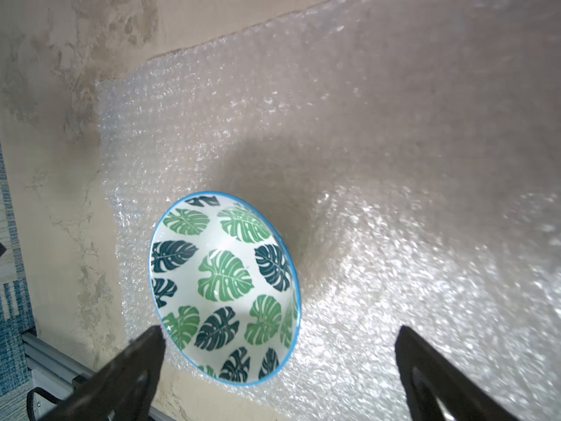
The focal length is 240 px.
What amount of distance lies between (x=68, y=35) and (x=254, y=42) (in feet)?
0.891

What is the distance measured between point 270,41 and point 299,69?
3.2cm

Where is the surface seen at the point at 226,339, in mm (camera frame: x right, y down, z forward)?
(-43, 95, 187)

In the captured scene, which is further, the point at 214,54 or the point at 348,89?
the point at 214,54

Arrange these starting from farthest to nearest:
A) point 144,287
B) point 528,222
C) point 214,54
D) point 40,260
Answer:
point 40,260
point 144,287
point 214,54
point 528,222

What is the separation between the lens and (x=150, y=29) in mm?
227

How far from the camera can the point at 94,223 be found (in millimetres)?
318

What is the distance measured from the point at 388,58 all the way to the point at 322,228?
0.112 m

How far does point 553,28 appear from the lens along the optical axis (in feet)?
0.376

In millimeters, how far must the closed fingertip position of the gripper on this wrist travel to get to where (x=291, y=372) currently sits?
142

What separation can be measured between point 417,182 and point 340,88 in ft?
0.253

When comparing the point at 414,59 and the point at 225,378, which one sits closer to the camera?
the point at 414,59

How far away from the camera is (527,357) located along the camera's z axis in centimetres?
13.7

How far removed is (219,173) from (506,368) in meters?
0.237

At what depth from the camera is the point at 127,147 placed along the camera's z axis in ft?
0.871

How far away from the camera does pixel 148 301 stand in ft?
0.938

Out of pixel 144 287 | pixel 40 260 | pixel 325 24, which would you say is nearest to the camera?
pixel 325 24

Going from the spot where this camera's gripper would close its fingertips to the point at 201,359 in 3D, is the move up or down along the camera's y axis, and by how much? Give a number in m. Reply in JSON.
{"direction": "down", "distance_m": 0.054}

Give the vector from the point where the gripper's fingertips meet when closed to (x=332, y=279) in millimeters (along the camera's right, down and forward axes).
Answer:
(39, -1, 86)

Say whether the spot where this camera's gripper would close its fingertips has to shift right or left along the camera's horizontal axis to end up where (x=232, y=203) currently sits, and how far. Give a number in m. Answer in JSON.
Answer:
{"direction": "left", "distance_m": 0.032}

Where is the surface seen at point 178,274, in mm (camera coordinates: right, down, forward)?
(-84, 49, 195)

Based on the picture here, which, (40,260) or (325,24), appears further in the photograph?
(40,260)

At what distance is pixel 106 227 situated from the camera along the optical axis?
307 millimetres

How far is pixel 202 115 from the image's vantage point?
0.214m

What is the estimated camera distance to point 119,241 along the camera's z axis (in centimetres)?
29.5

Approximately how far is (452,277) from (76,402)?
182mm

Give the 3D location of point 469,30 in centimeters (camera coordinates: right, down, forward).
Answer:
(10.3, -9.2, 12.8)
